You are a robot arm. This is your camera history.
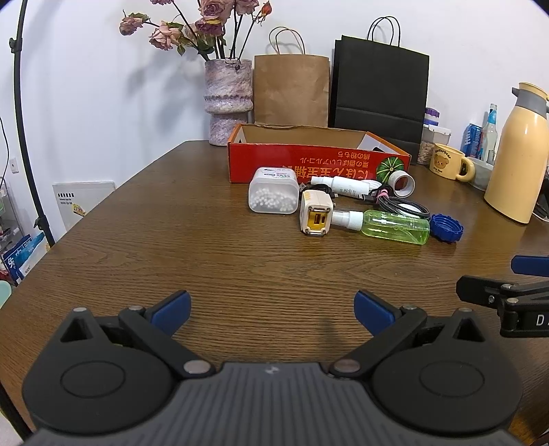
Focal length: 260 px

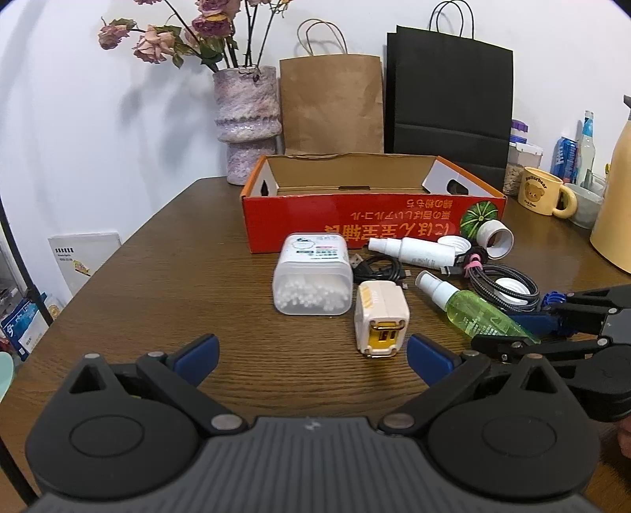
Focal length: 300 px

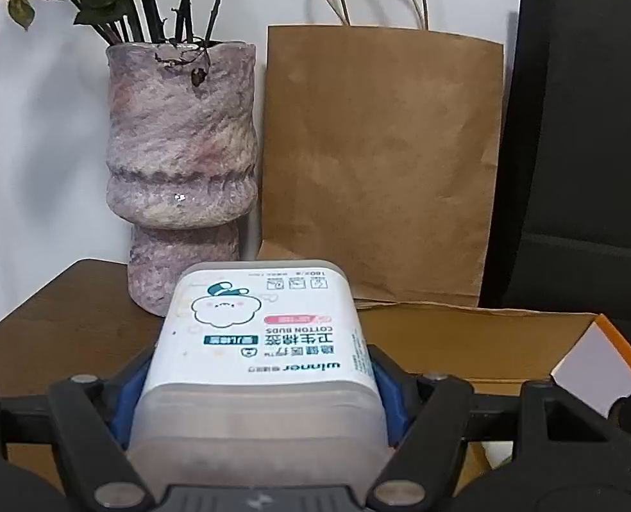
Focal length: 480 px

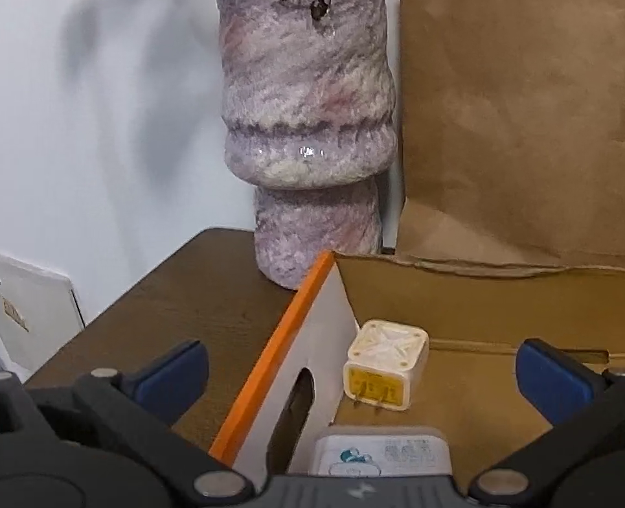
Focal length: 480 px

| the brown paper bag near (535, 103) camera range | 0.29 m. |
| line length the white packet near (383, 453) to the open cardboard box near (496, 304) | 0.14 m. |
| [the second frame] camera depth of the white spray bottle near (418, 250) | 0.30 m. |
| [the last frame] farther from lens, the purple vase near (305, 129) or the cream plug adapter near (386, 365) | The purple vase. |
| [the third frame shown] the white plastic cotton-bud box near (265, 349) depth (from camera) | 0.12 m. |
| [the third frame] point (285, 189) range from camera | 0.42 m. |
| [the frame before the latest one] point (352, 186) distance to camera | 0.40 m. |
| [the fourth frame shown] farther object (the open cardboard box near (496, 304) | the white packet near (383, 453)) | The open cardboard box. |
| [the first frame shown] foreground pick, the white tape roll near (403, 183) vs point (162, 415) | Point (162, 415). |
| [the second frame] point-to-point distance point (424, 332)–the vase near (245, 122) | 0.47 m. |
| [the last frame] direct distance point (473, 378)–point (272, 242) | 0.19 m. |
